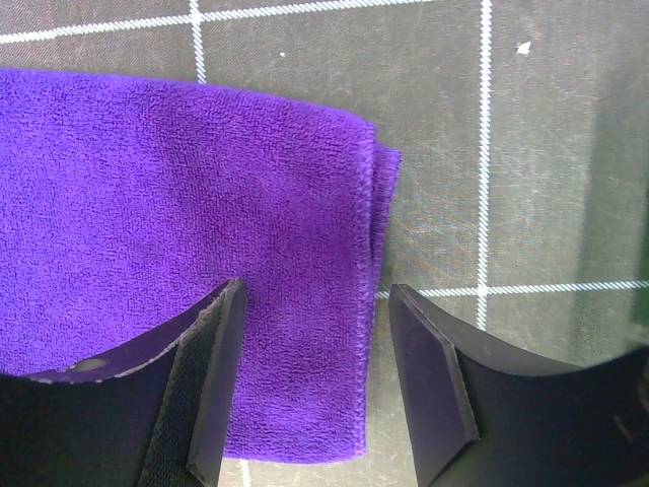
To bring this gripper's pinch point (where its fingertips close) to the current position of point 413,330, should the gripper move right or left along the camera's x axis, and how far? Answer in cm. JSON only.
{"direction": "right", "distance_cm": 2.9}

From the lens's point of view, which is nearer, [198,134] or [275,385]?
[198,134]

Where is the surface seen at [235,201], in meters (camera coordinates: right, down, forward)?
(-0.031, -0.015, 0.139)

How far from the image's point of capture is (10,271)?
0.500 ft

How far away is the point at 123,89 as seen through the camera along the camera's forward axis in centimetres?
13.2

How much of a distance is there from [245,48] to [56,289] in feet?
0.384

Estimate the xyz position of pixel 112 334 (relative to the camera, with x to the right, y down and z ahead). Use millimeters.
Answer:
(-83, 35, 154)

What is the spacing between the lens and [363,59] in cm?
14.4

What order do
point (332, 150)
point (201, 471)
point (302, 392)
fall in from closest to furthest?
point (201, 471) → point (332, 150) → point (302, 392)

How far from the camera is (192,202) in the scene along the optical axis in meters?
0.140

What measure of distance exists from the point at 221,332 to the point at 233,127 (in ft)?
0.216

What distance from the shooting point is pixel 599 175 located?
14.6 cm

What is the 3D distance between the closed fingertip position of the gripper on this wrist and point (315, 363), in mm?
26

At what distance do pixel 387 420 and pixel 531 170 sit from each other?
0.117 metres

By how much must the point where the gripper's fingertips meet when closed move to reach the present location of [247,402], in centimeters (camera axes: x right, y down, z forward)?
(-2.7, 4.3, 0.5)

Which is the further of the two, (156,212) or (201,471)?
(156,212)

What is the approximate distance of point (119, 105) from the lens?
13.3 cm

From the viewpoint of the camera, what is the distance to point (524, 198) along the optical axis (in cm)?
14.9

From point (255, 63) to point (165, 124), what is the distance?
0.041m

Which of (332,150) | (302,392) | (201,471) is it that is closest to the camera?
(201,471)

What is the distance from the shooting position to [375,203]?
137mm

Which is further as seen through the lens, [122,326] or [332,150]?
[122,326]

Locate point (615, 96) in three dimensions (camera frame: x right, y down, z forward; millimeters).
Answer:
(103, -53, 140)

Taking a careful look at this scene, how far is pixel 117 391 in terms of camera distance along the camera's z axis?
0.190ft

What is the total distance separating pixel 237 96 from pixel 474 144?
0.283 feet

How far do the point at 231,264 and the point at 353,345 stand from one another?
0.054 m

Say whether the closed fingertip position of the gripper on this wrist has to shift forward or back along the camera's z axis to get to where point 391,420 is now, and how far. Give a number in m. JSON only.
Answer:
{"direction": "forward", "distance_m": 0.022}
